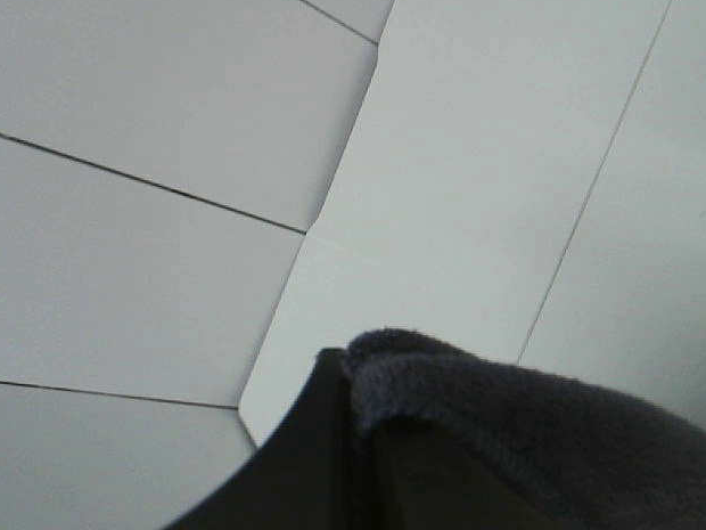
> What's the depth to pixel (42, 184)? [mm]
907
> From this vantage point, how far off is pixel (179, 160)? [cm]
98.3
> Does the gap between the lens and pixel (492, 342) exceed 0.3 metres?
Yes.
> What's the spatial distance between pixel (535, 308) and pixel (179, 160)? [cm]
65.1
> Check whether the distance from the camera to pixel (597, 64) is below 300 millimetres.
No.
